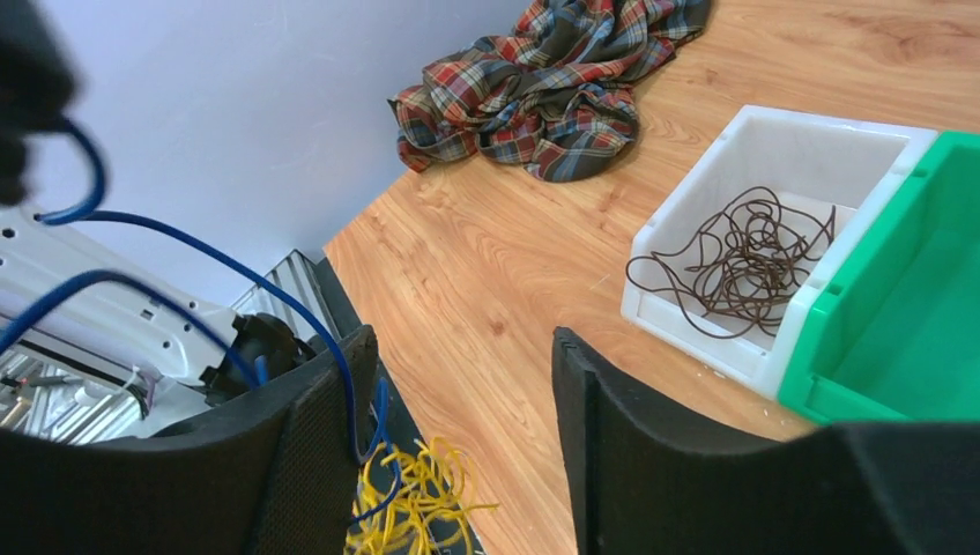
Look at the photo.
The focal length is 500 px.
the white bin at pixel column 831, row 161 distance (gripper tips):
33.2 centimeters
